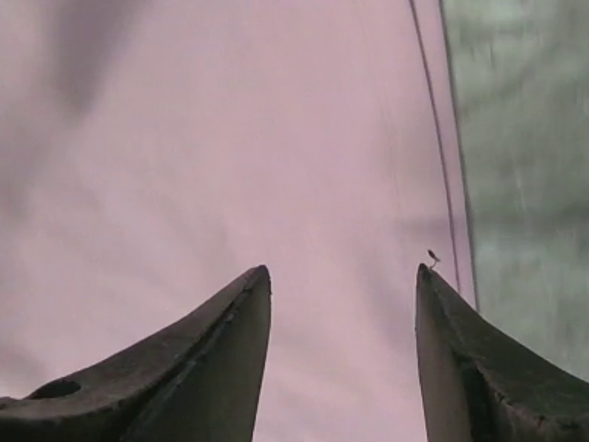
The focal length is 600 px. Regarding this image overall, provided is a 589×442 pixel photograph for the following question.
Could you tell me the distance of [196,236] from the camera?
23.3cm

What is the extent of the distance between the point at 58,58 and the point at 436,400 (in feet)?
0.62

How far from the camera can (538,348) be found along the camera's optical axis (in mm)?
203

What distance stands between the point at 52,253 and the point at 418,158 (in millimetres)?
158

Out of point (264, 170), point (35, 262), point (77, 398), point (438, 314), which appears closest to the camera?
point (77, 398)

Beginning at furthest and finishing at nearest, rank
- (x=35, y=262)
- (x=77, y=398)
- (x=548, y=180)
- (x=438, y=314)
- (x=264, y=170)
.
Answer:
(x=35, y=262) → (x=264, y=170) → (x=548, y=180) → (x=438, y=314) → (x=77, y=398)

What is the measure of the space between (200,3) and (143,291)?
0.379ft

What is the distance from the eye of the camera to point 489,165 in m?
0.19

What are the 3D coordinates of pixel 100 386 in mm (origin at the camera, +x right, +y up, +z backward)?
(-25, -22, -82)

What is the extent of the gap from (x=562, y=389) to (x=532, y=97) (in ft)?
0.42

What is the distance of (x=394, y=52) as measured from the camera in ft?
0.61

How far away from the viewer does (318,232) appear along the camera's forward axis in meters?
0.22

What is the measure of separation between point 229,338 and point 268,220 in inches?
4.54

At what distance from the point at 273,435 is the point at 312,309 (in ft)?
0.21

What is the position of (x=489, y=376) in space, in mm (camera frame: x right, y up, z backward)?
(27, -21, -80)

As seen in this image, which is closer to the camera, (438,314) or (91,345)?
(438,314)

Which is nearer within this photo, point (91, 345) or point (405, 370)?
point (405, 370)

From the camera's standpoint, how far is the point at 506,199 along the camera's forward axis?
0.19m

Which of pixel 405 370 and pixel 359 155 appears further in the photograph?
pixel 405 370

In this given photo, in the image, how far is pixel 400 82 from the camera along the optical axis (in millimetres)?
189

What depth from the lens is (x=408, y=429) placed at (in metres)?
0.23

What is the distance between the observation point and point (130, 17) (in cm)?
21.3

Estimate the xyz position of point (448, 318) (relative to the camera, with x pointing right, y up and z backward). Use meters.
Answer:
(0.028, -0.018, -0.105)
